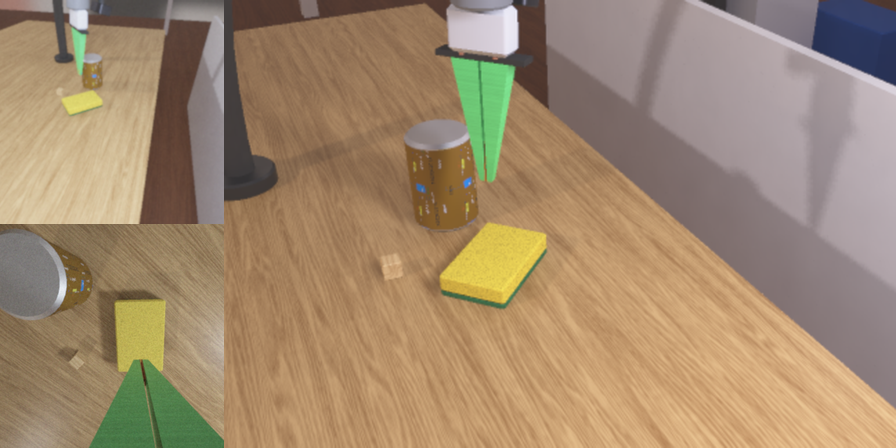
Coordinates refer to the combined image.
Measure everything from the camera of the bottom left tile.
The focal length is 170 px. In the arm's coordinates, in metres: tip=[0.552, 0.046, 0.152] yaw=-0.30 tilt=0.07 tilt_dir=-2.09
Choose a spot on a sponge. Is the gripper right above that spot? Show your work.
Sponge: at (139, 331)
Going straight down, the gripper lands at: (138, 336)
Error right in the image ~ 0.002 m
Error up in the image ~ 0.009 m
Image right, in the arm's axes = (cos(yaw), sin(yaw)) = (cos(-0.30), sin(-0.30)) = (0.955, -0.296)
Image up, in the arm's axes = (-sin(yaw), cos(yaw)) = (0.296, 0.955)
Move = error right * image right + error up * image up = 0.002 * (0.955, -0.296) + 0.009 * (0.296, 0.955) = (0.005, 0.008) m
New position = tip + move = (0.552, 0.046) + (0.005, 0.008) = (0.557, 0.054) m
Distance to move = sqrt(0.005**2 + 0.008**2) = 0.009 m
Lined up (within 0.02 m)? 0.009 < 0.02, so yes
